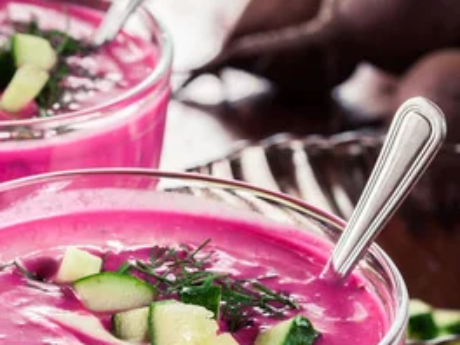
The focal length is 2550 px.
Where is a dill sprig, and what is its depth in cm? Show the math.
Position in the image: (209, 284)
Edge pixels: (128, 260), (295, 309)
Apparent span = √((295 - 128)² + (309 - 260)²) = 174 px
Physical span ≈ 3.7 cm
Depth = focal length · physical span / apparent span = 2550 · 3.7 / 174 = 54.2 cm
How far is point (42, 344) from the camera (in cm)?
52.6
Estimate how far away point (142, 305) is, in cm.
53.9
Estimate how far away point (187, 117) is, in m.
0.813
